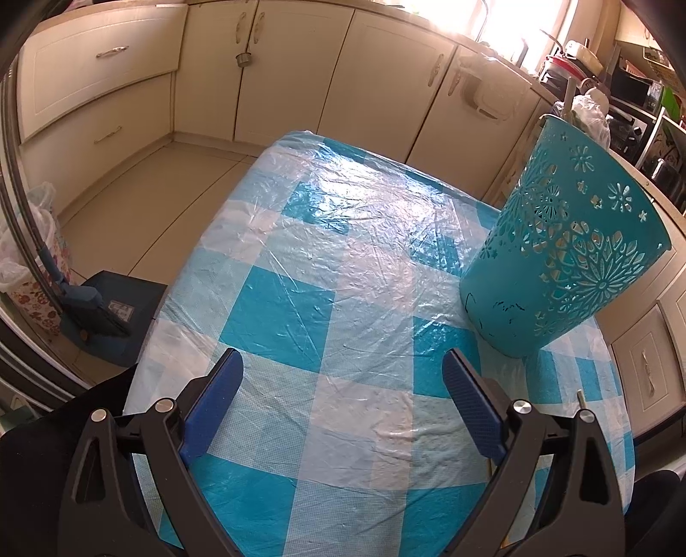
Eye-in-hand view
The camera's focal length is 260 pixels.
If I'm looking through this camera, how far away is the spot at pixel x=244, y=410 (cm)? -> 10.6 centimeters.
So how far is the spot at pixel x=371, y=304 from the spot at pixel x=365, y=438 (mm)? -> 84 millimeters.
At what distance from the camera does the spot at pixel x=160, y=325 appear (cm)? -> 11.6 centimeters.
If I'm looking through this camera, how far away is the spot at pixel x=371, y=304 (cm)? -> 16.9 centimeters.
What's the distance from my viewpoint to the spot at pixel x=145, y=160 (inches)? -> 34.2 inches.
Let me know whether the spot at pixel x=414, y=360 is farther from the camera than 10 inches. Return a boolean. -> False
